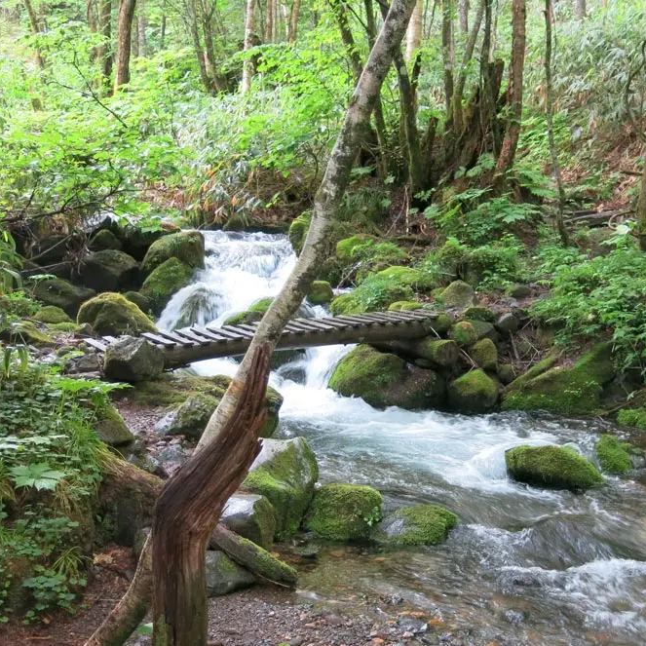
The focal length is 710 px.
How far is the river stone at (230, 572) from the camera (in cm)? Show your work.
Edges: (206, 578), (256, 578)
Physical size: about 30.7 cm
Apparent size = 256 - 206 = 50 px
Distance = focal length * physical size / apparent size = 710 * 30.7 / 50 = 435.9 cm
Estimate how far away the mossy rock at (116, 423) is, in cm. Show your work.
Edges: (101, 410), (124, 446)
Physical size: about 31.0 cm
Apparent size = sqrt((124 - 101)^2 + (446 - 410)^2) = 43 px
Distance = focal length * physical size / apparent size = 710 * 31.0 / 43 = 511.9 cm
